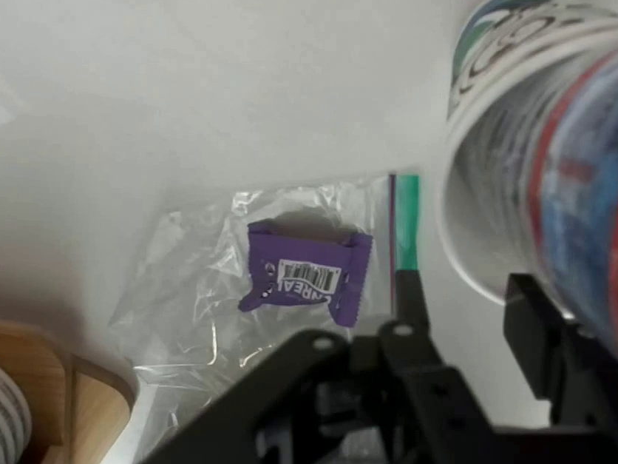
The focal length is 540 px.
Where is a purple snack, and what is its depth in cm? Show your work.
Pixel: (305, 271)
Endpoints: (248, 266), (363, 281)
Size in the image = √((363 - 248)² + (281 - 266)²) = 116 px
True size ≈ 5.9 cm
Distance = focal length · true size / size in the image = 540 · 5.9 / 116 = 27.5 cm
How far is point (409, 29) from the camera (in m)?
0.242
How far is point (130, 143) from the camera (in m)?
0.248
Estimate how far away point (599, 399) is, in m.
0.095
